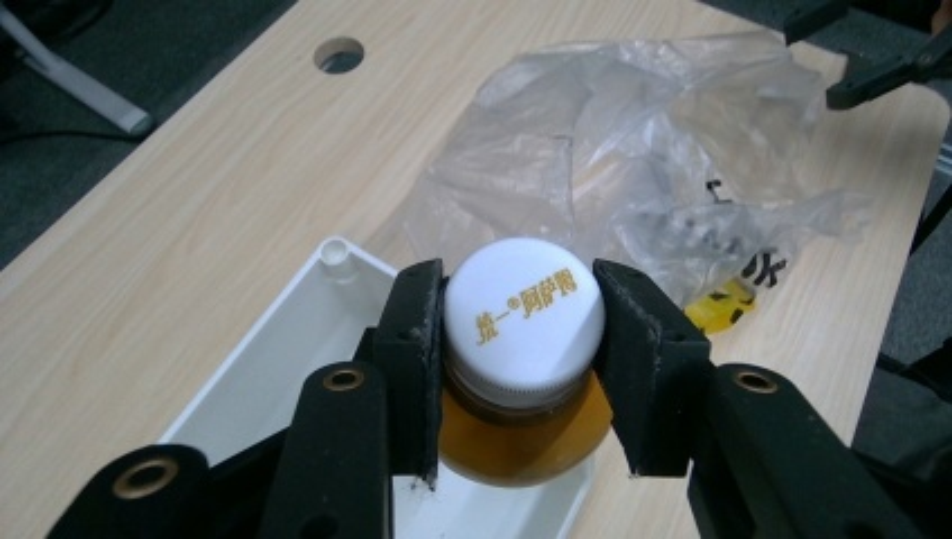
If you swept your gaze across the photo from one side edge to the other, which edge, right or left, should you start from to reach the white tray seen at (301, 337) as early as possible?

left

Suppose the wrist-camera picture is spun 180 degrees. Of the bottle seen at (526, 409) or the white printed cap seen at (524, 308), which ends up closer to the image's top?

the bottle

